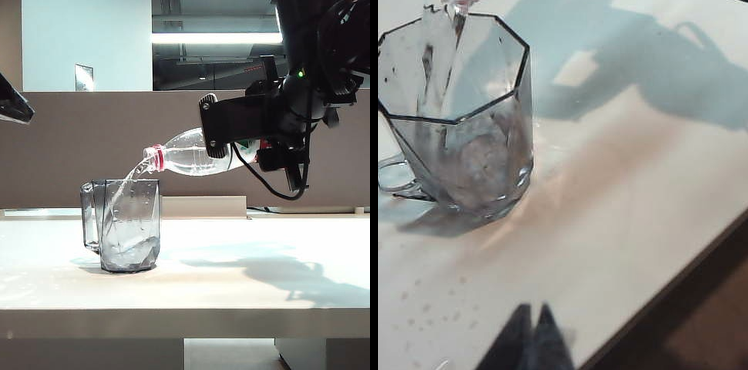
fingertip distance (the mug at (449, 125)) ... 0.138 metres
